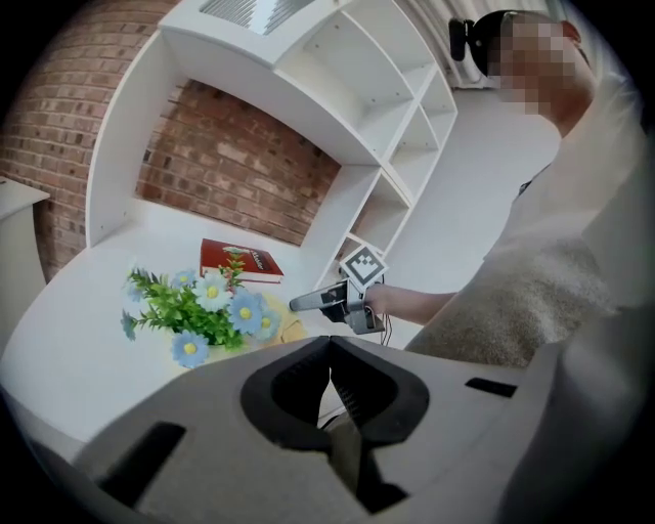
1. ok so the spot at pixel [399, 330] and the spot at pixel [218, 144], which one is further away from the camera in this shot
the spot at pixel [399, 330]
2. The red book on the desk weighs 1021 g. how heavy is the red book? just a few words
1021 g
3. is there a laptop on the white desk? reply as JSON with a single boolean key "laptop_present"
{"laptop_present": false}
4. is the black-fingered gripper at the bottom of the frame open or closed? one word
Open
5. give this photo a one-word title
Workspace
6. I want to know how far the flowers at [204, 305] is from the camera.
around 12.3 cm
